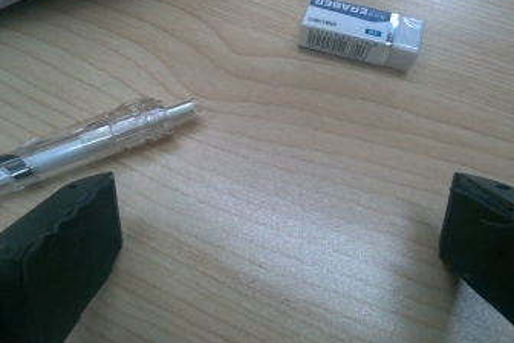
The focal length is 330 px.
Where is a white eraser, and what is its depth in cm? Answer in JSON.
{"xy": [360, 32], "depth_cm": 12.0}
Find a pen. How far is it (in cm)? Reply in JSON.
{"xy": [141, 121], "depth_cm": 10.6}
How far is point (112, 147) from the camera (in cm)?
10.4
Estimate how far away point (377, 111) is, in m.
0.118
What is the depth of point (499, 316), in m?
0.090
